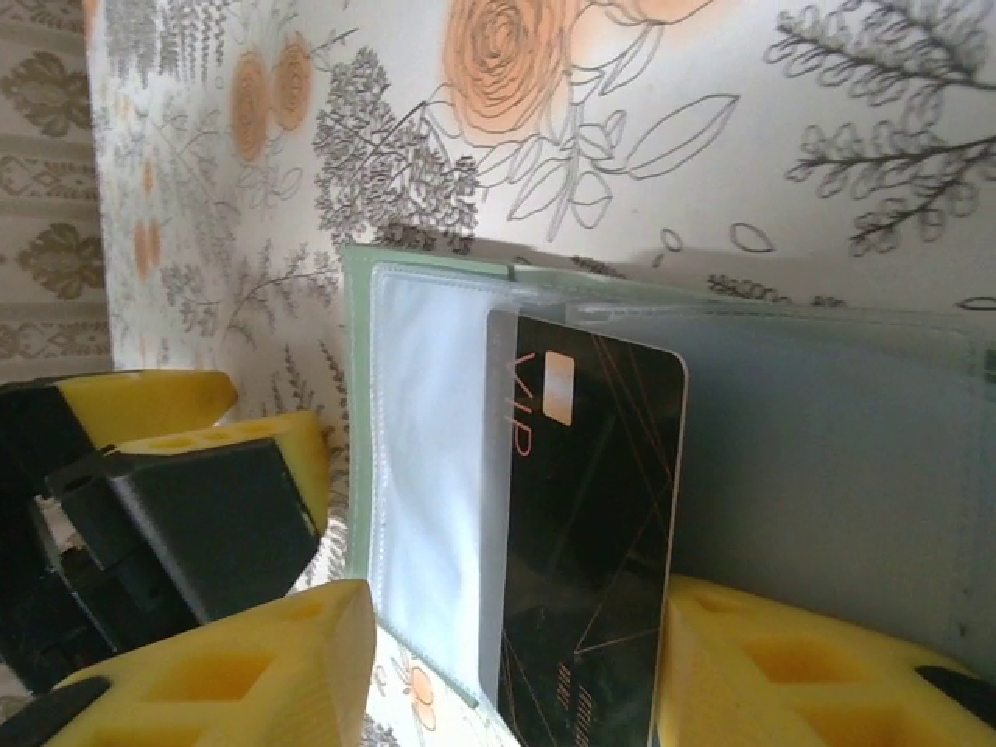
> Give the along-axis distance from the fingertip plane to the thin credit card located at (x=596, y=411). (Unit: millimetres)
10 mm
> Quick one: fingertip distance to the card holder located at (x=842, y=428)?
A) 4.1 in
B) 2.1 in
B
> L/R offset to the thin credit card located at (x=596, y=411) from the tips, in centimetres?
1.3 cm right
